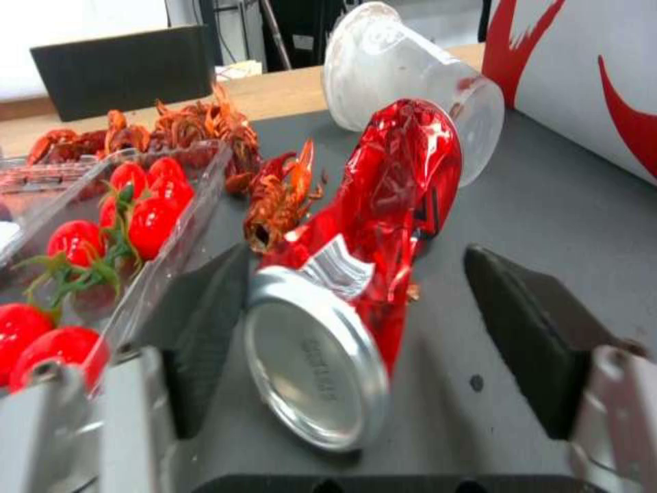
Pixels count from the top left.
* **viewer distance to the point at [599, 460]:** 0.08 m
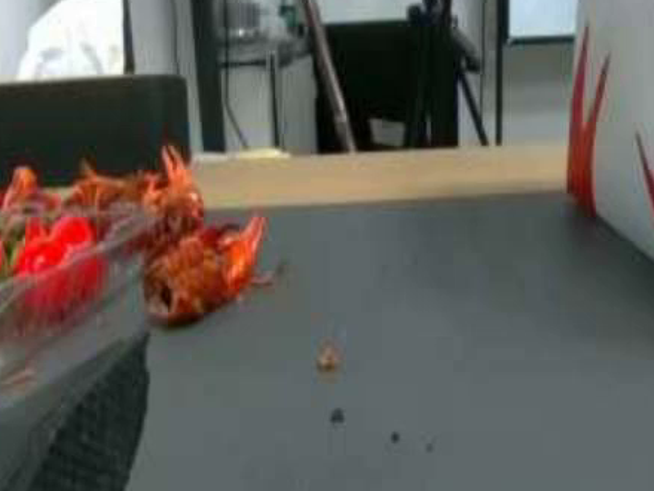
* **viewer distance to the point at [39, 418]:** 0.10 m
